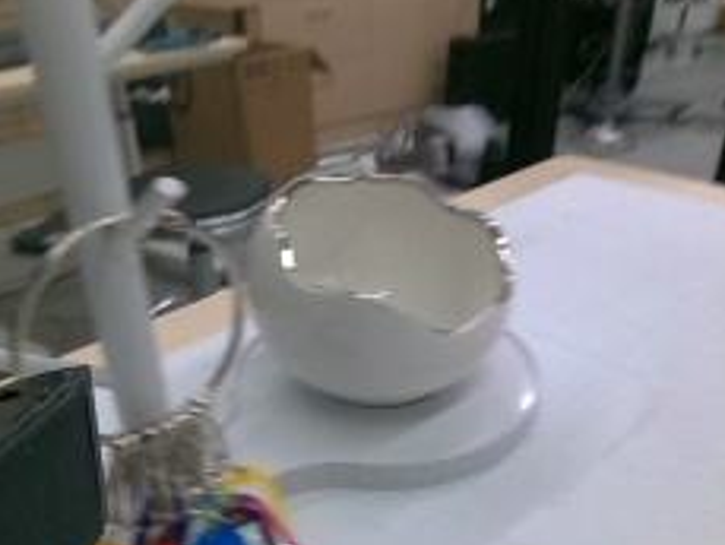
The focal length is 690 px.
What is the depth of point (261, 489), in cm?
29.7
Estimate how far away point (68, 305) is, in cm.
187.6
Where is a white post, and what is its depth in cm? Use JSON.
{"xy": [140, 381], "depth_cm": 25.7}
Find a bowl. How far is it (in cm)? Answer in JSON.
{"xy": [378, 267], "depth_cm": 39.8}
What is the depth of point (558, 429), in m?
0.363
